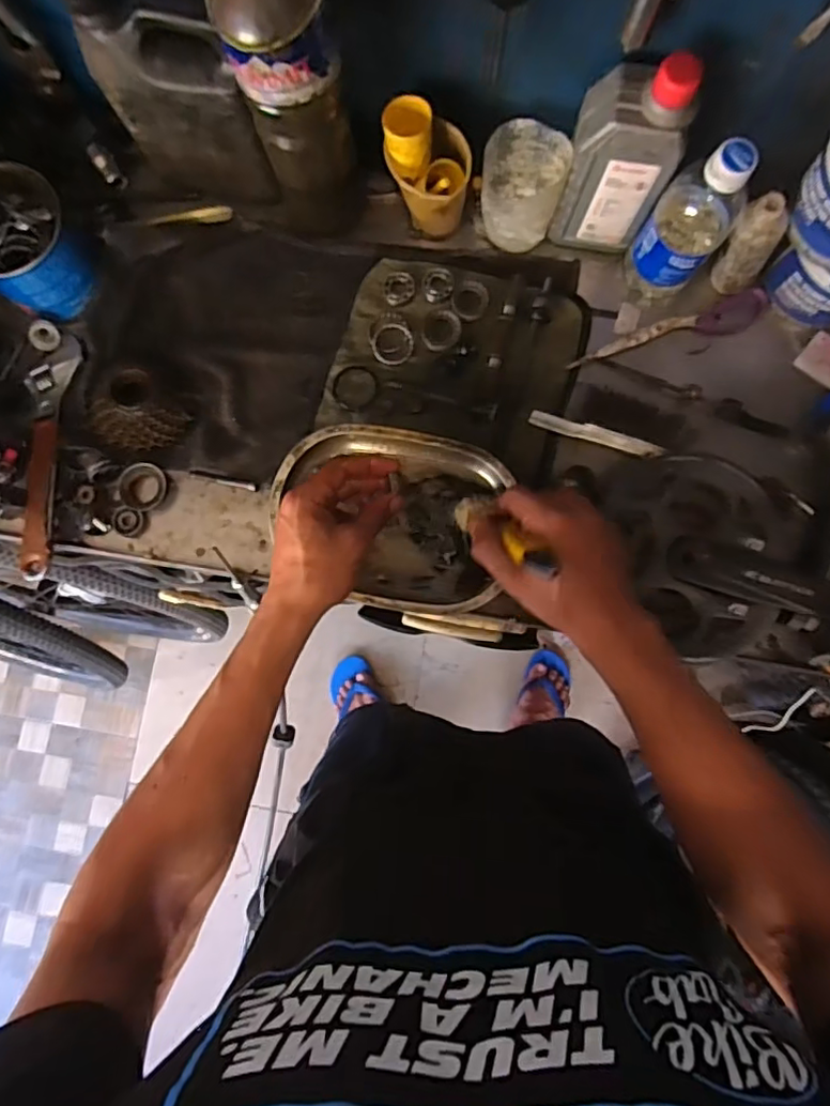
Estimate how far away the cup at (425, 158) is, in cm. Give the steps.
Endpoints: (394, 98), (453, 233)
Physical size: about 13.0 cm
Size in the image = sqrt((453 - 394)^2 + (233 - 98)^2) = 147 px
Focal length: about 620 px
Depth = focal length * physical size / size in the image = 620 * 13.0 / 147 = 54.8 cm
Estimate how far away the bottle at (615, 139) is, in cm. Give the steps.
Endpoints: (672, 52), (618, 252)
Physical size: about 17.1 cm
Size in the image = sqrt((672 - 618)^2 + (252 - 52)^2) = 207 px
Depth = focal length * physical size / size in the image = 620 * 17.1 / 207 = 51.2 cm
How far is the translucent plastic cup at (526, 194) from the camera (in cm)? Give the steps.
Endpoints: (541, 122), (496, 248)
Physical size: about 12.0 cm
Size in the image = sqrt((541 - 496)^2 + (248 - 122)^2) = 134 px
Depth = focal length * physical size / size in the image = 620 * 12.0 / 134 = 55.5 cm
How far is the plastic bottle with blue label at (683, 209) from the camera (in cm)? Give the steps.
Endpoints: (752, 142), (633, 292)
Physical size: about 16.2 cm
Size in the image = sqrt((752 - 633)^2 + (292 - 142)^2) = 191 px
Depth = focal length * physical size / size in the image = 620 * 16.2 / 191 = 52.6 cm
